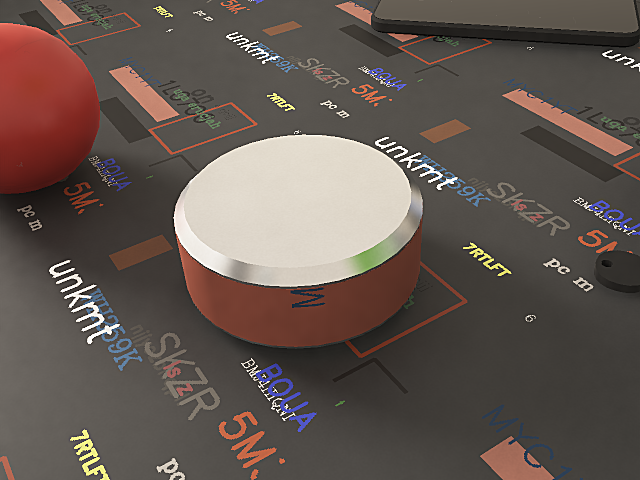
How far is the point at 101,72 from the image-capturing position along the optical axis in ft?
1.345

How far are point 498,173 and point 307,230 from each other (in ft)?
0.385

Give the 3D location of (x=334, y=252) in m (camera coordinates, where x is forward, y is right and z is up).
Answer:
(0.224, 0.004, -0.004)

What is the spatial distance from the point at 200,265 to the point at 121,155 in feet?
0.432

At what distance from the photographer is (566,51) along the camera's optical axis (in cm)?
40.4

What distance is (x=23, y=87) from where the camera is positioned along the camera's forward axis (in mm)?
278

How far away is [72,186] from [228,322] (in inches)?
4.95

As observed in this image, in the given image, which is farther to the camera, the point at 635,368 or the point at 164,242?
the point at 164,242

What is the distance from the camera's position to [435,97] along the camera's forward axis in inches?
14.57

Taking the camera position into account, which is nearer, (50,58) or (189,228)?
(189,228)

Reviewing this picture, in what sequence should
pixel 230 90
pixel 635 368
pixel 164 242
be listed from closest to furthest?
pixel 635 368
pixel 164 242
pixel 230 90

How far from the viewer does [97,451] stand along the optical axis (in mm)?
214

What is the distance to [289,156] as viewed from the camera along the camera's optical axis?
0.268 metres

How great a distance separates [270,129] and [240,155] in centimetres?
8.6

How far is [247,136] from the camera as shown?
349 millimetres

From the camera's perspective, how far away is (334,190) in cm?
25.0

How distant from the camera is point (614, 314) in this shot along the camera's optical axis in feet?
0.811

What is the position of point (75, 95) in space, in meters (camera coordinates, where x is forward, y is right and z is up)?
(0.294, -0.098, 0.058)

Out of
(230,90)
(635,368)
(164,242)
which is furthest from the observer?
(230,90)

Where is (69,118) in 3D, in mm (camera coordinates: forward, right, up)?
(292, -100, 48)

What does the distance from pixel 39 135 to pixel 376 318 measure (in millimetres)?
150

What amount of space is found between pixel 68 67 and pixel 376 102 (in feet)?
0.489
